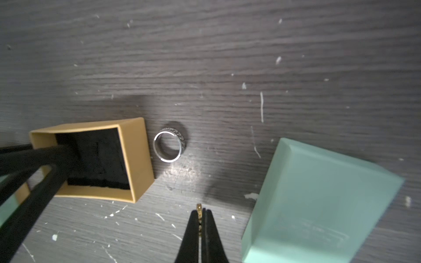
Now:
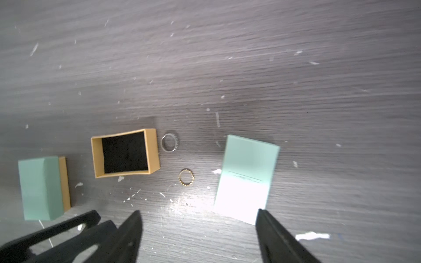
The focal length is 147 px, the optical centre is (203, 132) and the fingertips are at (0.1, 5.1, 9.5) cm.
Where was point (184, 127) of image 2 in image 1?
[196, 117]
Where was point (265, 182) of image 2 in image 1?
[354, 239]
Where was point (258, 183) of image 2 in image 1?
[339, 241]
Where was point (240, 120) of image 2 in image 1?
[310, 112]
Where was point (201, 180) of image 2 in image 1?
[222, 205]
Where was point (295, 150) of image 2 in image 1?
[414, 178]
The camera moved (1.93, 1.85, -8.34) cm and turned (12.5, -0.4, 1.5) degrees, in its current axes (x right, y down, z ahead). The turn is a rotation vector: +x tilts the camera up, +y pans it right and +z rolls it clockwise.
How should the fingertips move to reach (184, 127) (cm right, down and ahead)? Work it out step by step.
In image 1: (196, 117)
Lens distortion: small
Corrected for the turn = (196, 117) rotated by (-12.5, 0.4, -1.5) degrees = (197, 149)
Parallax in y = 149 − 127 = 22 px
Pixels from centre = 149 − 132 = 17 px
Depth = (focal length × move down − pixels from centre × move ahead) / parallax = (147 × 1.85 − 17 × (-8.34)) / 22 = (271.95 − (-141.78)) / 22 = 413.73 / 22 = 18.8 cm
Right of the camera = (x − centre x) × depth / focal length = (184 − 203) × 18.8 / 147 = -2.4 cm
Down from the camera = (y − centre y) × depth / focal length = (127 − 132) × 18.8 / 147 = -0.6 cm
Offset = (right, down, depth) − fingertips = (-2.4, -0.6, 18.8) − (0.1, 5.1, 9.5) = (-2.5, -5.7, 9.3) cm
Between the fingers? no
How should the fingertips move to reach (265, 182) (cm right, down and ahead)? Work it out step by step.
In image 1: (354, 239)
Lens distortion: small
Corrected for the turn = (354, 239) rotated by (-12.5, 0.4, -1.5) degrees = (393, 294)
Parallax in x = 393 − 265 = 128 px
Pixels from centre = 393 − 203 = 190 px
Depth = (focal length × move right − pixels from centre × move ahead) / parallax = (147 × 1.93 − 190 × (-8.34)) / 128 = (283.71 − (-1584.6)) / 128 = 1868.31 / 128 = 14.6 cm
Right of the camera ≈ 6.1 cm
Down from the camera ≈ 4.6 cm
Offset = (right, down, depth) − fingertips = (6.1, 4.6, 14.6) − (0.1, 5.1, 9.5) = (6.0, -0.5, 5.1) cm
Between the fingers? no
